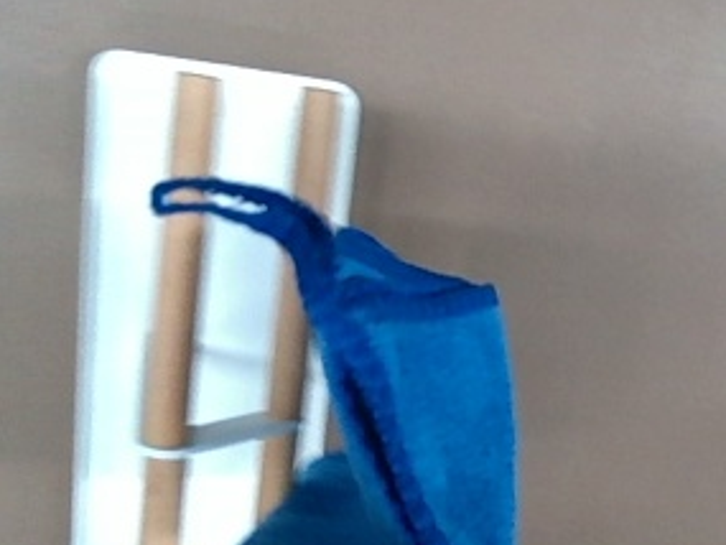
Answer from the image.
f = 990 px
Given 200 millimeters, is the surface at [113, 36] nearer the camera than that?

No

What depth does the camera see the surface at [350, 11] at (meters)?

0.449 meters

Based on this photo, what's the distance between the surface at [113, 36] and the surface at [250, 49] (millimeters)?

55 millimeters

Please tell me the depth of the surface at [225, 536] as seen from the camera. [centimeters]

38.9 centimeters

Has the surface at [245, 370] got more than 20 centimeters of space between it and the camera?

Yes

